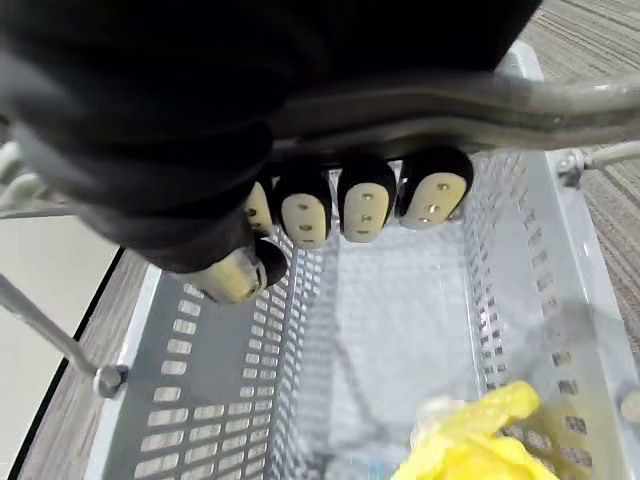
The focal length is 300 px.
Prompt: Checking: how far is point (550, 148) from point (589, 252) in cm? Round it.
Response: 8 cm

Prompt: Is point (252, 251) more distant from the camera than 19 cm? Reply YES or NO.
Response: NO

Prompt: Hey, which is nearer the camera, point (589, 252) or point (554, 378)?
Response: Point (589, 252) is nearer.

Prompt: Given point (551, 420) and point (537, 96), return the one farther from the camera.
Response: Probably point (551, 420).

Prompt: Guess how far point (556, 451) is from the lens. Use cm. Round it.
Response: Around 15 cm.

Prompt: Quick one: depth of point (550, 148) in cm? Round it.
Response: The depth is 8 cm.

